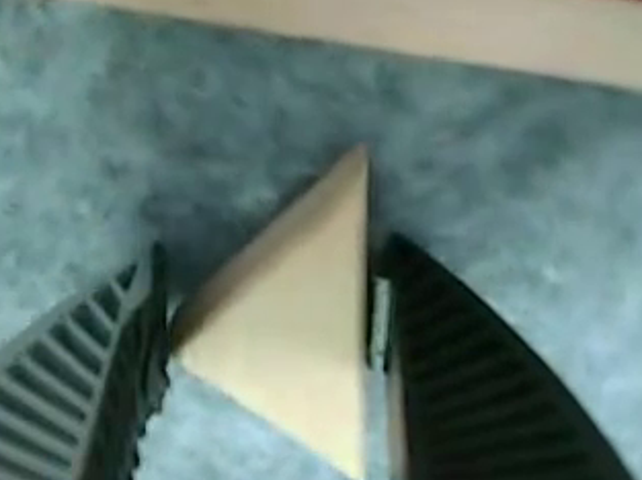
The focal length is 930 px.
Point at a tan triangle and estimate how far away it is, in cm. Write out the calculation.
Location: (275, 323)
Edge pixels: (179, 314), (366, 314)
Size in the image = 366 - 179 = 187 px
Physical size ≈ 2.5 cm
Distance from the camera = focal length × physical size / size in the image = 930 × 2.5 / 187 = 12.4 cm
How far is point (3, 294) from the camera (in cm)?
12.3
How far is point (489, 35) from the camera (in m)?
0.10
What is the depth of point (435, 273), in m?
0.12
